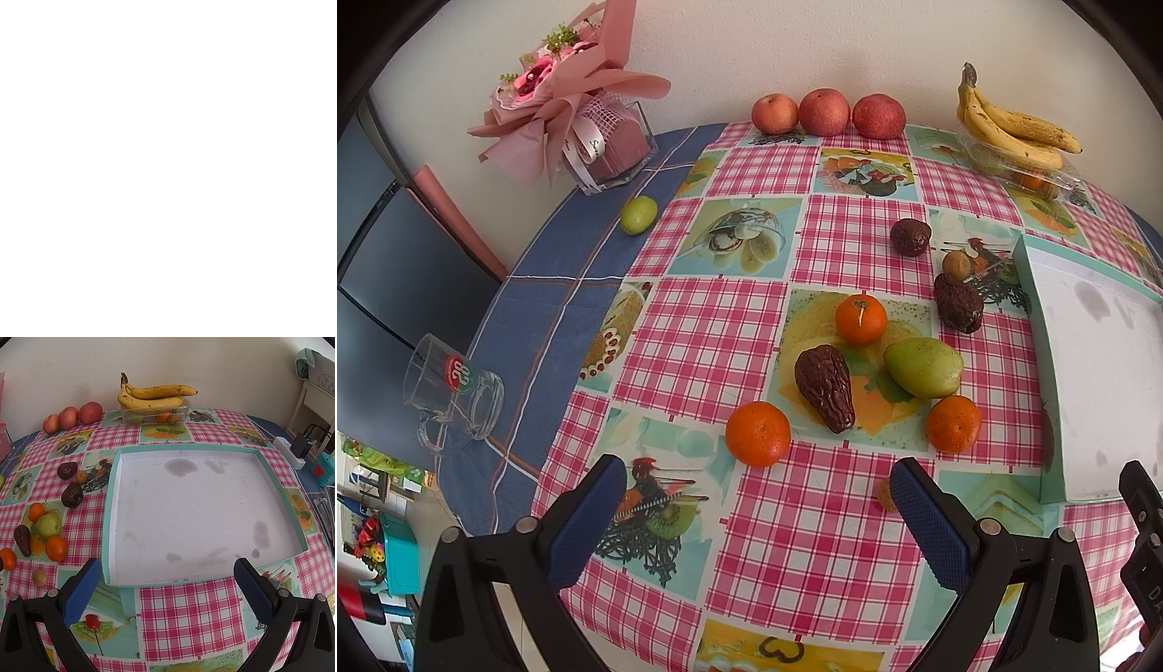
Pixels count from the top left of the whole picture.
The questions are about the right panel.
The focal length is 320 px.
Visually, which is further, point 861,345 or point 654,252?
point 654,252

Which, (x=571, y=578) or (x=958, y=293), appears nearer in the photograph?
(x=571, y=578)

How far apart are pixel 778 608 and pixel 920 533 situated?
12.2 cm

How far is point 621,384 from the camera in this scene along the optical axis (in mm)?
243

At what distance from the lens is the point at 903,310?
223 mm

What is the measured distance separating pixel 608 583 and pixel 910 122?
2.213 ft

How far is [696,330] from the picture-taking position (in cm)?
25.1

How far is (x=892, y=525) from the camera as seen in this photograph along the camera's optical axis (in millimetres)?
160

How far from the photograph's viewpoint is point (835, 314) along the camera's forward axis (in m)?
0.213

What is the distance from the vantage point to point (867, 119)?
0.313 m

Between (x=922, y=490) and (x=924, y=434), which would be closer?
(x=922, y=490)

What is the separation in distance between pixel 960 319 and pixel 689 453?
0.208 m

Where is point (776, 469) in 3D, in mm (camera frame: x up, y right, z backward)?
(-66, 13, -192)

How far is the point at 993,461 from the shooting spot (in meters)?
0.160

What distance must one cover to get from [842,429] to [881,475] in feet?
0.129

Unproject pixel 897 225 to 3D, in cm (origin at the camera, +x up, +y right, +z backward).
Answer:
(11.5, 11.8, -22.8)

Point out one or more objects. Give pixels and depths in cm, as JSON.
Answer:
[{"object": "wrinkled dark avocado", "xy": [825, 388], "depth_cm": 18.3}, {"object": "smooth green mango", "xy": [923, 367], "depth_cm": 16.8}]

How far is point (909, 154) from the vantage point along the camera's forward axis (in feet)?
1.038
